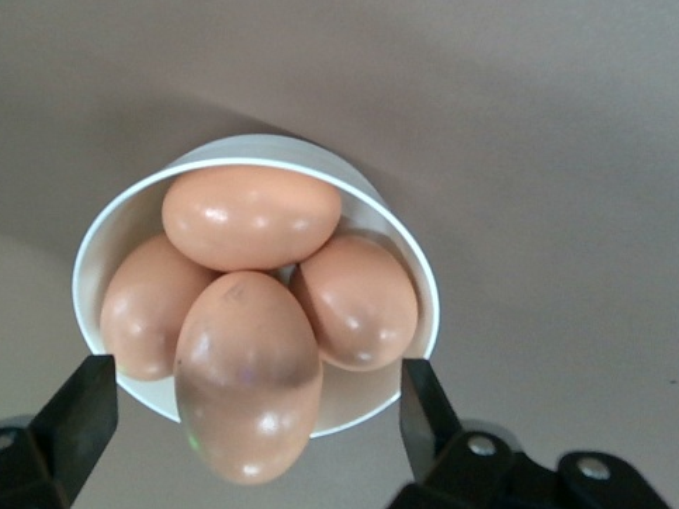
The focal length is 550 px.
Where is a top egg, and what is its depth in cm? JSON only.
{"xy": [246, 364], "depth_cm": 15.2}
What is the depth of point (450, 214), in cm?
20.7
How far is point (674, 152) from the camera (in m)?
0.19
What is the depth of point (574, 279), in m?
0.22
